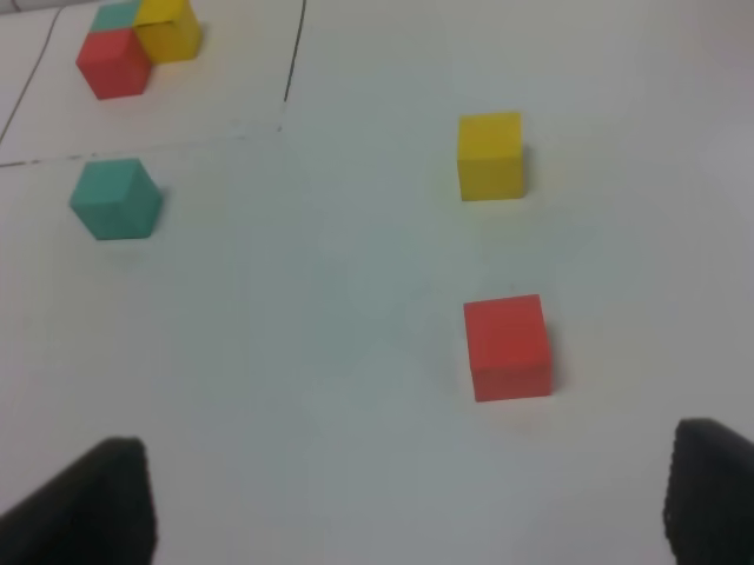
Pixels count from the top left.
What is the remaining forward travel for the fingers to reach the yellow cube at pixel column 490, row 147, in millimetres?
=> 345 millimetres or so.
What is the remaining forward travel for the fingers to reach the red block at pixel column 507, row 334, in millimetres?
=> 228 millimetres or so.
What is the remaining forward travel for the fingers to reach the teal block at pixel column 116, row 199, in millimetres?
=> 373 millimetres or so.
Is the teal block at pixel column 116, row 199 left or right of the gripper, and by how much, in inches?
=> Close to 6.6 inches left.
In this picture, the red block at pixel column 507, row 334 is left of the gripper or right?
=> Right, that's it.
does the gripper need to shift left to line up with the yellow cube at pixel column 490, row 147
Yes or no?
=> No.
